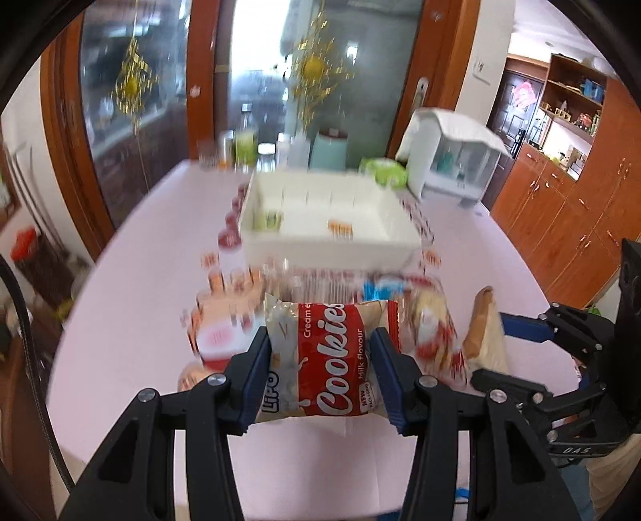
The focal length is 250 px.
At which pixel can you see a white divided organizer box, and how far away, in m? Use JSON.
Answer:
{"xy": [325, 217], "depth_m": 0.563}

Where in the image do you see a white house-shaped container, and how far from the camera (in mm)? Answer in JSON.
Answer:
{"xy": [453, 156], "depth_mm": 586}

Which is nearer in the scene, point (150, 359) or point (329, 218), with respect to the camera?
point (150, 359)

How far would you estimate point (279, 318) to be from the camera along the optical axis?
11.4cm

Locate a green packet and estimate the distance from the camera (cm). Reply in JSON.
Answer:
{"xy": [385, 170], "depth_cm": 67.9}

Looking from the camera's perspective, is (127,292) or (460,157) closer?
(127,292)

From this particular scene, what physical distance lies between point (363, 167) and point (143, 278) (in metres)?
0.67

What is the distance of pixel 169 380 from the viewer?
0.890 feet

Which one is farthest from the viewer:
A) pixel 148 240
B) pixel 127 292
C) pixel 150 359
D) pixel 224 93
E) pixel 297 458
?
pixel 224 93

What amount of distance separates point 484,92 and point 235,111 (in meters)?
0.86

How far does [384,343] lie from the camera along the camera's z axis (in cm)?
10.2

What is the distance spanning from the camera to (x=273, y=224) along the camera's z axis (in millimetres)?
496

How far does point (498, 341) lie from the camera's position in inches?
5.49

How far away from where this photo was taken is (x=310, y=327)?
0.12 m

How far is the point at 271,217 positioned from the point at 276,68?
1.607ft

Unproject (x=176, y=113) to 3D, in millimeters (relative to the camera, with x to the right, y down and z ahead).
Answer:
(-1268, -1411, 1594)

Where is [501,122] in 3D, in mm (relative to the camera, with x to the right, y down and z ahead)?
(2318, -1894, 2030)

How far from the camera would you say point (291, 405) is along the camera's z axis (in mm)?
103

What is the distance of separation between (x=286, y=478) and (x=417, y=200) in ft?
2.49

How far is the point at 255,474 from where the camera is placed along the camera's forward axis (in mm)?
212

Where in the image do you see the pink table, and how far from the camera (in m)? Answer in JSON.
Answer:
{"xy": [140, 281], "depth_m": 0.371}
